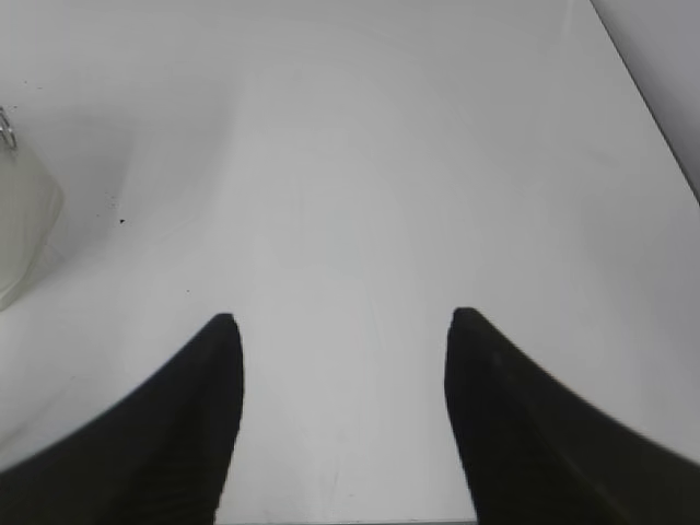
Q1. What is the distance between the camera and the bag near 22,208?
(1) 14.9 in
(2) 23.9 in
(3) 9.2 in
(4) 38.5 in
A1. 1

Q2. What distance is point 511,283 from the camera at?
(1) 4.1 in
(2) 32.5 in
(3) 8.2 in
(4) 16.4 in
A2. 4

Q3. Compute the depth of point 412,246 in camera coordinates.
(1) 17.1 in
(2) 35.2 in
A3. 1

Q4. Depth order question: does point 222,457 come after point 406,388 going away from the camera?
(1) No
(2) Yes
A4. 1

